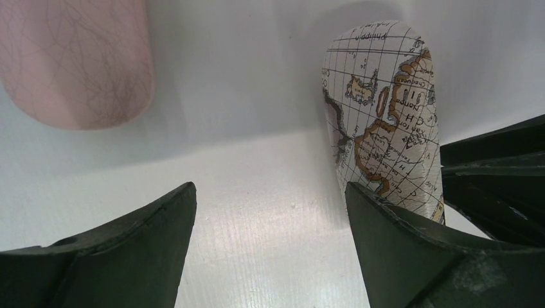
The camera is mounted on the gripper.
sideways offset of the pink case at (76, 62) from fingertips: left 8 centimeters
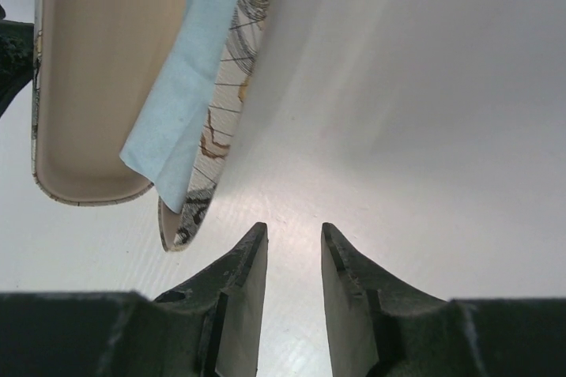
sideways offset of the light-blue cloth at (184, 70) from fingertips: left 5 centimeters
